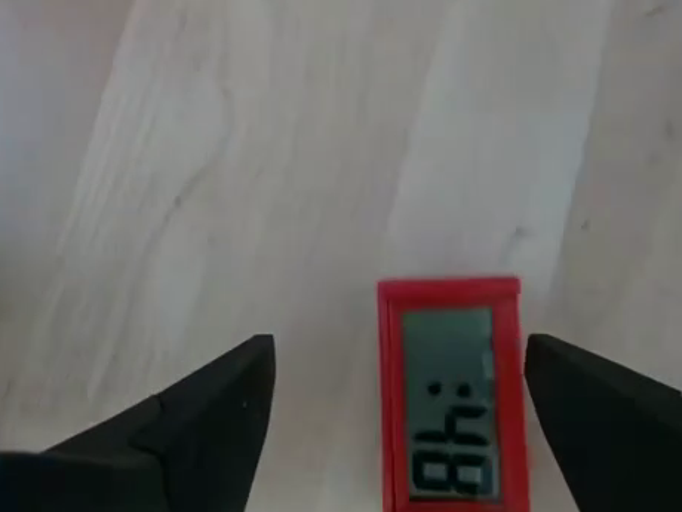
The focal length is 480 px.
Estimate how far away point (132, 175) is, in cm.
14.2
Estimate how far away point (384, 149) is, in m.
0.137
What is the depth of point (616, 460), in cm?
7.5
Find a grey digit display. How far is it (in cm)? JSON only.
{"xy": [451, 398], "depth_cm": 11.6}
